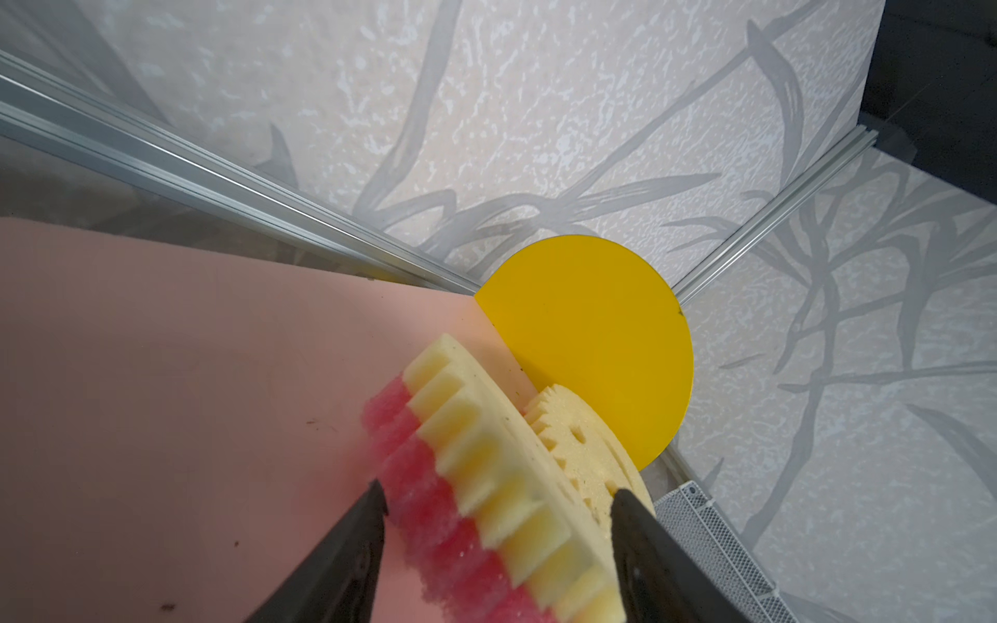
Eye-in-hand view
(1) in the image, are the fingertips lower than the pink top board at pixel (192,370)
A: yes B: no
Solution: A: yes
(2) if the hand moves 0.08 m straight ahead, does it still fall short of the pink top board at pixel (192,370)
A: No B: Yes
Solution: A: No
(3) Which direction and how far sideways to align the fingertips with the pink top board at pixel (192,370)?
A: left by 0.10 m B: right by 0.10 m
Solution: A: left by 0.10 m
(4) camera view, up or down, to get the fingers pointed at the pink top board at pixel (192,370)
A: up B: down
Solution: A: up
